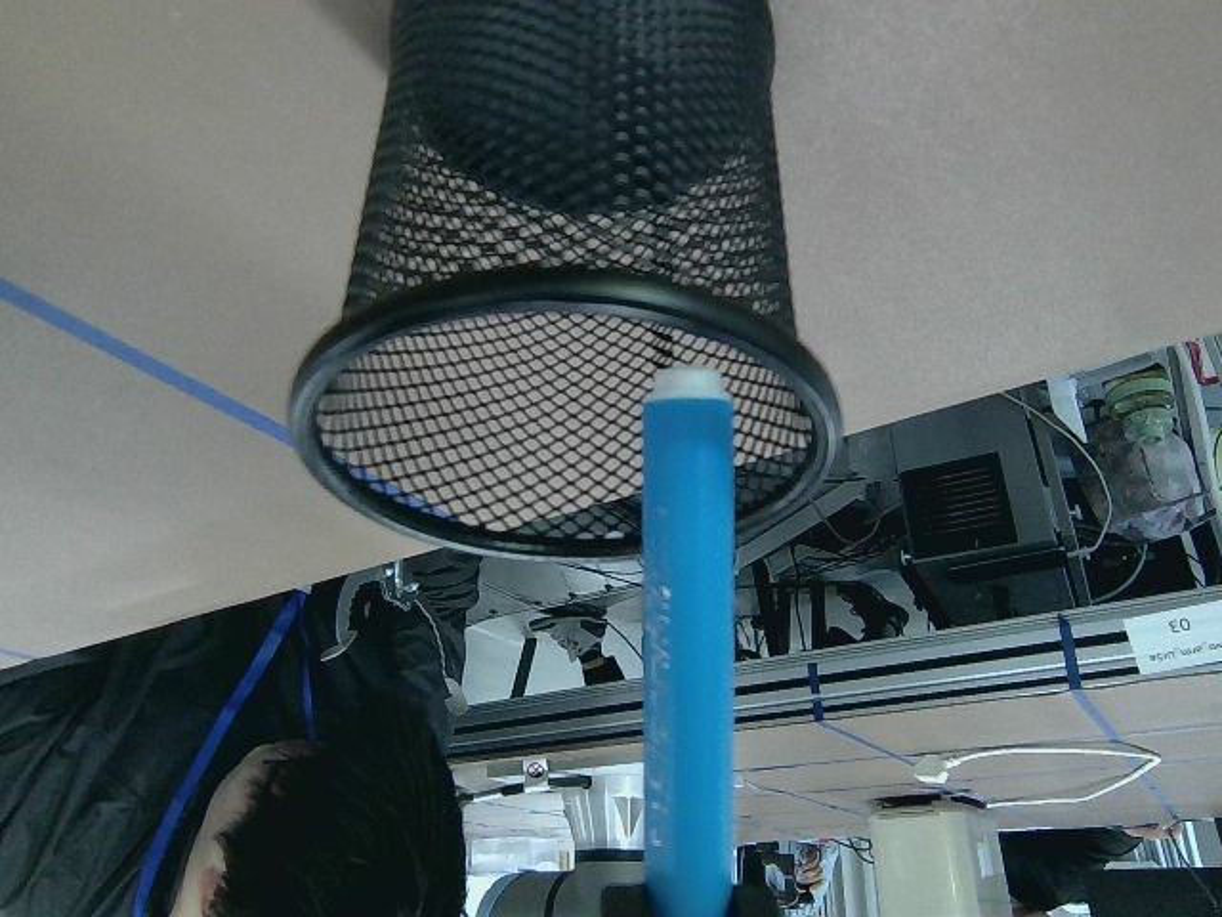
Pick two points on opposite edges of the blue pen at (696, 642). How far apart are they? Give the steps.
True size: about 1.3 cm
Edges: (642, 642), (732, 642)
Apparent size = 732 - 642 = 90 px
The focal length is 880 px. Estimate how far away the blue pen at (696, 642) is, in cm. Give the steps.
Depth = focal length * true size / apparent size = 880 * 1.3 / 90 = 12.7 cm
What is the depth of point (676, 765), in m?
0.131
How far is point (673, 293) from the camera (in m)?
0.116
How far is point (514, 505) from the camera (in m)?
0.188
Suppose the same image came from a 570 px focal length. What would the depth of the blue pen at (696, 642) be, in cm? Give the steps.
Depth = focal length * true size / apparent size = 570 * 1.3 / 90 = 8.2 cm
